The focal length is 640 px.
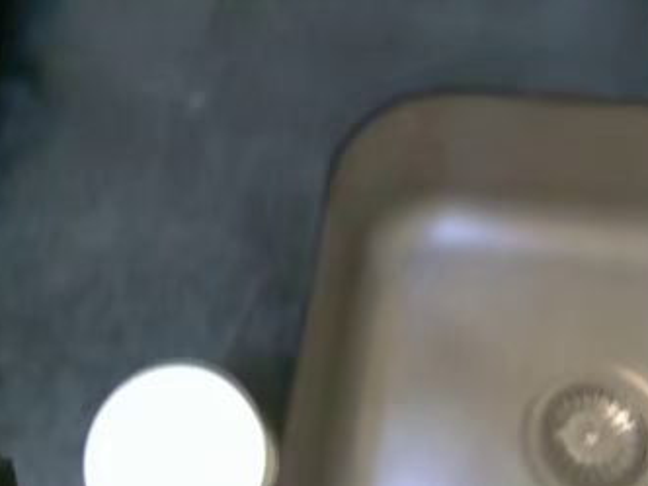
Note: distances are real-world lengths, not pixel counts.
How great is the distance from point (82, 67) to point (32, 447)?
24.5 centimetres

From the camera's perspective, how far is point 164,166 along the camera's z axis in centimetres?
40.1

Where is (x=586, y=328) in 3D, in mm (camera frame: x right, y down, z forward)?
(148, 49, 357)

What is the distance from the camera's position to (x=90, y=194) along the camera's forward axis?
1.313ft

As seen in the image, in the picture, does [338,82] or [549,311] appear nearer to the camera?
[549,311]

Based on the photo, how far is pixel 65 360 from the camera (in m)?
0.366

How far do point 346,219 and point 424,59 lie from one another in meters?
0.113

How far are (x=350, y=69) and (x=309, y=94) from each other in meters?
0.031

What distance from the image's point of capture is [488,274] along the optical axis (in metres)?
0.378

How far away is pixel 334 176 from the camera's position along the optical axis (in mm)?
390

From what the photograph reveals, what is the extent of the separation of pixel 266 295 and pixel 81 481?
14.3cm

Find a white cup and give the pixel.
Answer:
(176,461)

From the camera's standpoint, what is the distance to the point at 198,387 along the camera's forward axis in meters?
0.260

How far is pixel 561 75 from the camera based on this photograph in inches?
15.50

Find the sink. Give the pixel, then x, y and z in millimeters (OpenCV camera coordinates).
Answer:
(486, 291), at (96, 29, 373)

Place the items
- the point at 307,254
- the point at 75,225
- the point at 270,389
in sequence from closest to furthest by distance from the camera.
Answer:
the point at 270,389, the point at 307,254, the point at 75,225

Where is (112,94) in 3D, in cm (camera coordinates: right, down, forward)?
(-13.8, -9.6, 42.3)

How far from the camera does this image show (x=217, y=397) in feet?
0.844

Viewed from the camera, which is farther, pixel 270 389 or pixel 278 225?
pixel 278 225
